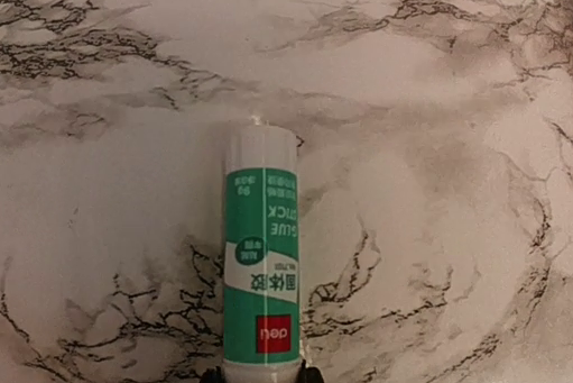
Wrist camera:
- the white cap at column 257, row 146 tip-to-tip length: 2 centimeters
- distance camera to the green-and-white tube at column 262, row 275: 9 centimeters
